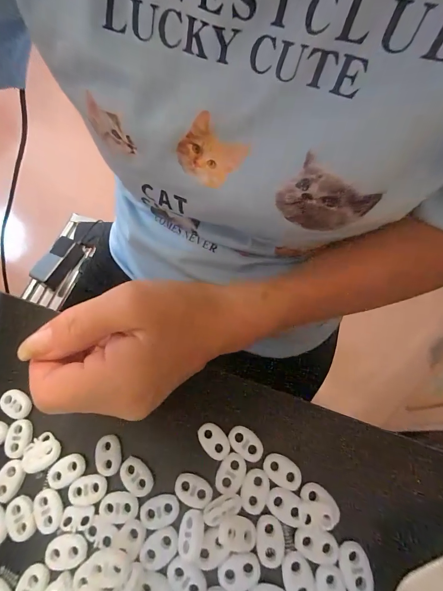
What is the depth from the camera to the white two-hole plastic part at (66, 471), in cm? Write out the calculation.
Opposite edges: (48, 486), (83, 456)
Actual size across the line of sight ≈ 2.8 cm
Size in the image = √((83 − 48)² + (486 − 456)²) = 46 px
Focal length ≈ 290 px
Depth = focal length × actual size ÷ size in the image = 290 × 2.8 ÷ 46 = 17.7 cm
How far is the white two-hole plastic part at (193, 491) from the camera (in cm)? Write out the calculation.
Opposite edges: (174, 490), (212, 490)
Actual size across the line of sight ≈ 2.2 cm
Size in the image = 212 − 174 = 38 px
Depth = focal length × actual size ÷ size in the image = 290 × 2.2 ÷ 38 = 16.8 cm
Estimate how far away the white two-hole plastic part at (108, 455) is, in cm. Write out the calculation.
Opposite edges: (108, 435), (108, 476)
Actual size across the line of sight ≈ 2.6 cm
Size in the image = 476 − 435 = 41 px
Depth = focal length × actual size ÷ size in the image = 290 × 2.6 ÷ 41 = 18.4 cm
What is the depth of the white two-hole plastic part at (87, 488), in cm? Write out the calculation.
Opposite edges: (68, 490), (106, 490)
Actual size across the line of sight ≈ 2.3 cm
Size in the image = 106 − 68 = 38 px
Depth = focal length × actual size ÷ size in the image = 290 × 2.3 ÷ 38 = 17.6 cm
